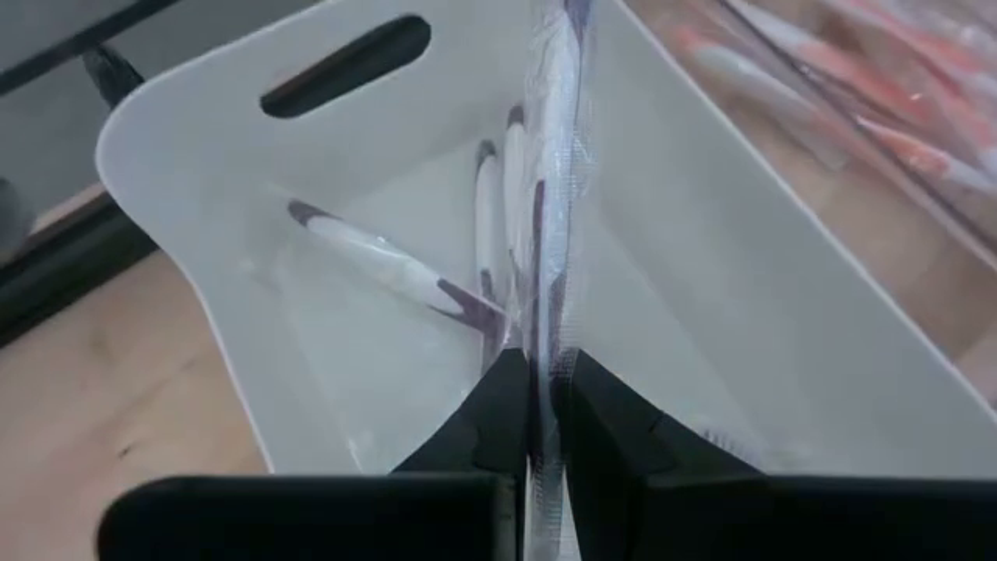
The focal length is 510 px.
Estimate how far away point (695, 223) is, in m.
0.20
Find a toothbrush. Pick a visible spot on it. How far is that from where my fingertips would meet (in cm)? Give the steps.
Where the fingertips would meet: pixel (548, 373), depth ≈ 11.0 cm
Toothbrush: pixel (382, 262), depth ≈ 18.3 cm
Forward = object depth - fingertip depth = 18.3 - 11.0 = 7.3 cm
Right of the fingertips ≈ -5.3 cm
Down from the fingertips ≈ -2.7 cm
Total distance = √(forward² + right² + down²) = √(7.3² + (-5.3)² + (-2.7)²) = 9.4 cm
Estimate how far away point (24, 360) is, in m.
0.19
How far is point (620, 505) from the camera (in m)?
0.06
